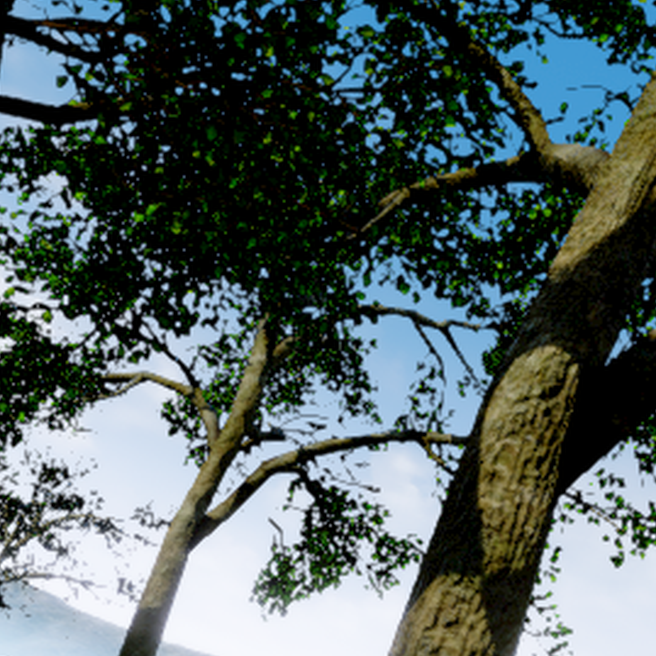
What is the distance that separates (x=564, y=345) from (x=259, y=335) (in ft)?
74.5

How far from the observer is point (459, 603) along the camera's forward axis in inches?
173

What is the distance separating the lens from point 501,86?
959 cm

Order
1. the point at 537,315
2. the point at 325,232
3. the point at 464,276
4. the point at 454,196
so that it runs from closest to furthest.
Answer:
the point at 537,315, the point at 454,196, the point at 464,276, the point at 325,232

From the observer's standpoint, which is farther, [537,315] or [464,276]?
[464,276]

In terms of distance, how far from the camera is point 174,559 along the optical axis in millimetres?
22804

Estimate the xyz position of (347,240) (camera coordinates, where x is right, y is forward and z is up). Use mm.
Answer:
(433, 13628, 1386)

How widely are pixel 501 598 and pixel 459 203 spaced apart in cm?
663

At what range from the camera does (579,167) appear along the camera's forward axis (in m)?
7.29

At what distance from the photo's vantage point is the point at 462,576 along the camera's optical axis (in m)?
4.47

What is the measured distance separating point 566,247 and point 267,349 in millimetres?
21686

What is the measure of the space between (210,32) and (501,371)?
6716mm

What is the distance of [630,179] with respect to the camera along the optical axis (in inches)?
218

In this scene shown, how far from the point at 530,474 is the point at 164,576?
1988 centimetres

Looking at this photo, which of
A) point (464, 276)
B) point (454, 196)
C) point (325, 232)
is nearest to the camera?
point (454, 196)

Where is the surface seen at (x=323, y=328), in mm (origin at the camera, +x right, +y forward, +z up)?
(8, 10701, -72)

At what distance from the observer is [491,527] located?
15.0 ft

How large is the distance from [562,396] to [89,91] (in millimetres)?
6630

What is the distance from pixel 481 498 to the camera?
15.3 ft

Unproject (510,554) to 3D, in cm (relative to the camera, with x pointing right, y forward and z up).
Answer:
(113, 449, -139)

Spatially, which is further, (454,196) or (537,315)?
(454,196)

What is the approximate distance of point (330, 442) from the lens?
2464 centimetres

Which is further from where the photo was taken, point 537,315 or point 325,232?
point 325,232
